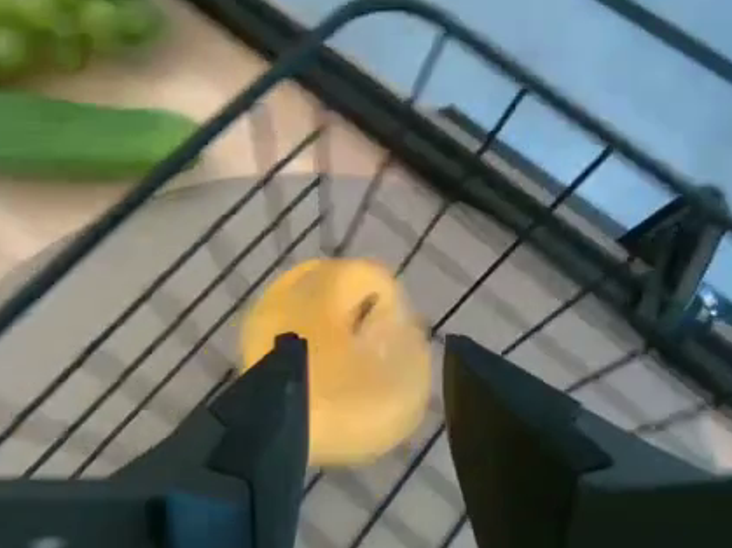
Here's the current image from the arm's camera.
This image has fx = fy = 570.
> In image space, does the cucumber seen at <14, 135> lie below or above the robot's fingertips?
Above.
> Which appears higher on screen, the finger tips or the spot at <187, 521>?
The finger tips.
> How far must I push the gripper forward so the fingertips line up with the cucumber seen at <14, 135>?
~157 mm.
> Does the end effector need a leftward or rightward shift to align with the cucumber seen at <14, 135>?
Left.
